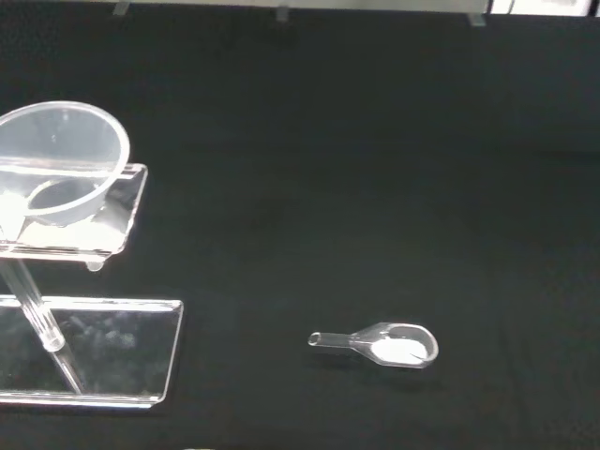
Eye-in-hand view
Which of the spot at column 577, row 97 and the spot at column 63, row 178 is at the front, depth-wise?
The spot at column 63, row 178.
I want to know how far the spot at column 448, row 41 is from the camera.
845 mm.
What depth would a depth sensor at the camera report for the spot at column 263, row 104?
731 mm.
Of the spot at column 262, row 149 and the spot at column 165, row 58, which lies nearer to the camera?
The spot at column 262, row 149.
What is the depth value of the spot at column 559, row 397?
468 mm.
